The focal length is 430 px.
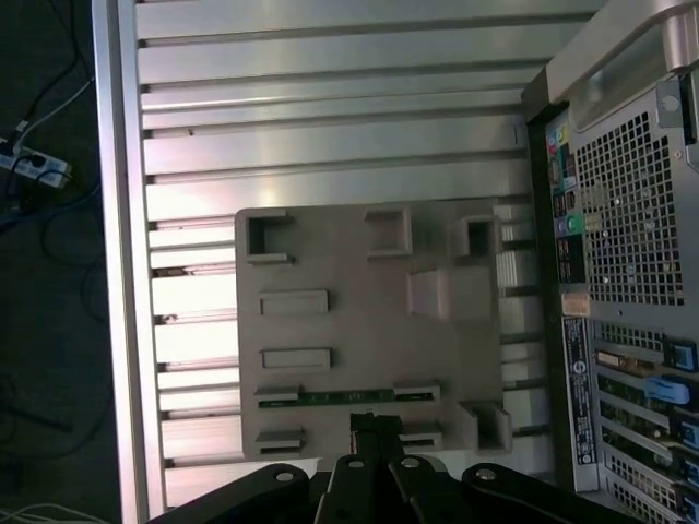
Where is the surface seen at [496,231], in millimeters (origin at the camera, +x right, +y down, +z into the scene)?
(112, -27, 326)

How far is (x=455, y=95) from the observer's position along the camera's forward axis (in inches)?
14.66

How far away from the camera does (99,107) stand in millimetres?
363

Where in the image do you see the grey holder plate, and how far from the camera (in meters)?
[360, 329], 0.355 meters

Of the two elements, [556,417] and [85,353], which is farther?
[85,353]

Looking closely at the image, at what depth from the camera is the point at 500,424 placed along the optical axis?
0.328 metres

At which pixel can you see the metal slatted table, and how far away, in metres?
[328, 99], 0.371 metres

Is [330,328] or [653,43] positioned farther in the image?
[330,328]

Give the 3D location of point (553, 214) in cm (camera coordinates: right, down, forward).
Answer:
(16.9, -4.4, 35.4)

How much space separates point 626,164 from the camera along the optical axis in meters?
0.262

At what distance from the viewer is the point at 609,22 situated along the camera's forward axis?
9.63 inches

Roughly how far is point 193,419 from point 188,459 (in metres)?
0.034

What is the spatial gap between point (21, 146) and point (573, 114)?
1337 millimetres

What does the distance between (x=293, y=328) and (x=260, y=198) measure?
0.113m

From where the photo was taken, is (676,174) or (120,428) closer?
(676,174)

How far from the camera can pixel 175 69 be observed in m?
0.368

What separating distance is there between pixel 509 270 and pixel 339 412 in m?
0.186

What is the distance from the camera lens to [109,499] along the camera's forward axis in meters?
1.141

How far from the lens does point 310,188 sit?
0.367 meters
